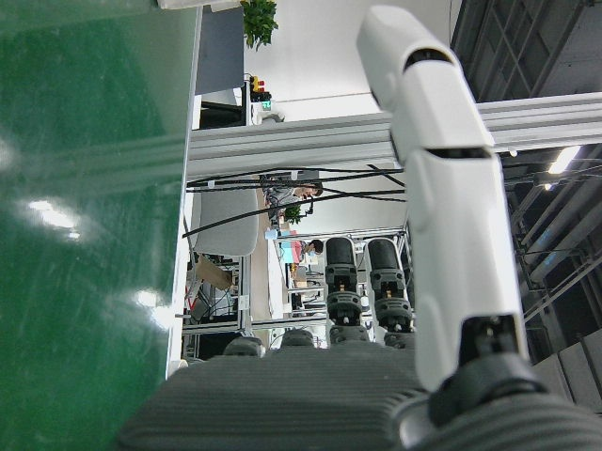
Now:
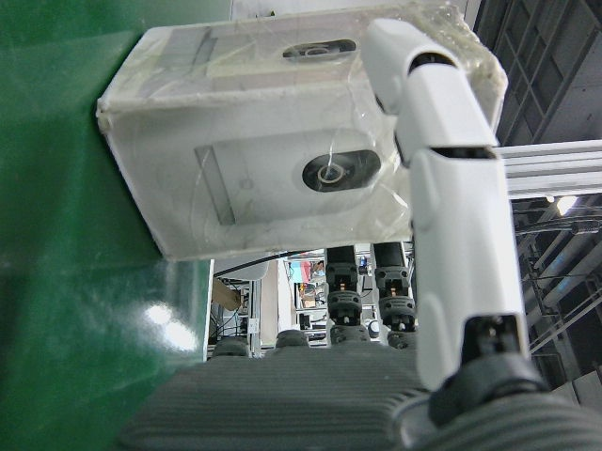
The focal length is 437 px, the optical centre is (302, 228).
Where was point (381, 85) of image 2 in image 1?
moved
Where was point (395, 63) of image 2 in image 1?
moved
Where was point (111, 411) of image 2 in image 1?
[78, 292]
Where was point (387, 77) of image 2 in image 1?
moved
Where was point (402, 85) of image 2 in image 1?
moved
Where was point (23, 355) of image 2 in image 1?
out of view
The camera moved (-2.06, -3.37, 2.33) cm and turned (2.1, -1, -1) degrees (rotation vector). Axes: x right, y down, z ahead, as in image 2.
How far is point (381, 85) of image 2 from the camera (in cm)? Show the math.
In image 1: it moved, so can't triangulate
Depth by eye ≈ 10.3 cm
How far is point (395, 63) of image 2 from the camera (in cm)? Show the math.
In image 1: it moved, so can't triangulate
Depth by eye ≈ 9.8 cm
